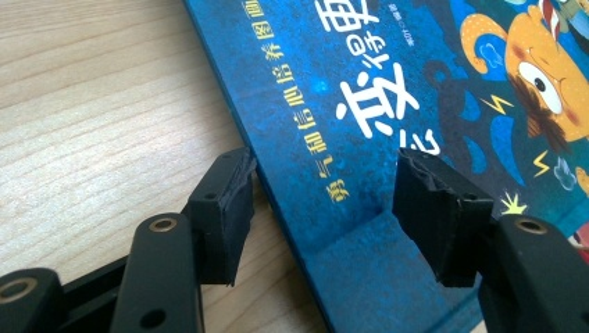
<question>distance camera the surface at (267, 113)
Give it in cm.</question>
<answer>The range from the camera to the surface at (267, 113) is 10.9 cm.</answer>
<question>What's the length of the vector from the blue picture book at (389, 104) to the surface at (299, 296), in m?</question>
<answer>Going straight from the blue picture book at (389, 104) to the surface at (299, 296) covers 0.093 m.</answer>
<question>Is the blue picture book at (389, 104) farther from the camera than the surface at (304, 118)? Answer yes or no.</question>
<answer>Yes</answer>
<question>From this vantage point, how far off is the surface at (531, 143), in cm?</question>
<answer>From the viewpoint of this photo, the surface at (531, 143) is 17.2 cm away.</answer>
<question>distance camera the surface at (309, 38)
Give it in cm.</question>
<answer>The z-distance from the camera to the surface at (309, 38) is 13.2 cm.</answer>
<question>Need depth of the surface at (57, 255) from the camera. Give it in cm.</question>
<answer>The distance between the lens and the surface at (57, 255) is 9.7 cm.</answer>
